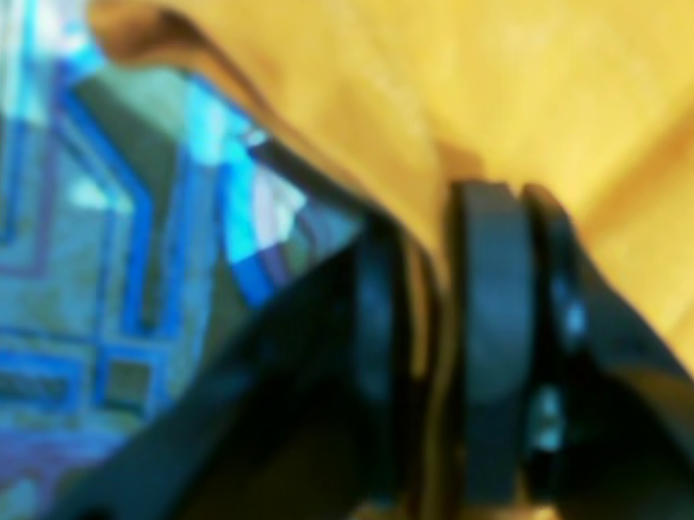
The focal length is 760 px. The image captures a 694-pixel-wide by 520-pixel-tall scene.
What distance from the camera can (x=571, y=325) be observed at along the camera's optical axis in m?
0.09

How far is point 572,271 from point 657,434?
25 mm

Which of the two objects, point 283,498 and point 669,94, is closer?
point 283,498

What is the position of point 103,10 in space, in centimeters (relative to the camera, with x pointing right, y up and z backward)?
(-2.7, 2.8, -9.2)

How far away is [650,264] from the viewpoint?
120 millimetres

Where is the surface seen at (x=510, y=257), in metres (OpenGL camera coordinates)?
(0.020, 0.000, -0.089)

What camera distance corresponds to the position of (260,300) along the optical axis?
0.10 meters

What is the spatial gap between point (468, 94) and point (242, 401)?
0.172ft

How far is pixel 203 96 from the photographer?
0.10 meters

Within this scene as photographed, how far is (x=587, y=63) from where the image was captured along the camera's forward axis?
0.11 m

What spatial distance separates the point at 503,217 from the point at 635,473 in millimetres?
34

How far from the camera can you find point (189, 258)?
0.336 feet

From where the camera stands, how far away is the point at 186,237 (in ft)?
0.33

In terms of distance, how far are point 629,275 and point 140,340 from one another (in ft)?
0.24

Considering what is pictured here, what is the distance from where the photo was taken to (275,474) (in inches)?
3.22

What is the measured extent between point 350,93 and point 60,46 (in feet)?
0.11

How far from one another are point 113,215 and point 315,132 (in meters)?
0.03

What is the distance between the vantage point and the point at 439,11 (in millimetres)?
101

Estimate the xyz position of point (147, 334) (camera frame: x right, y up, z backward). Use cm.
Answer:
(-2.5, -1.0, -10.3)
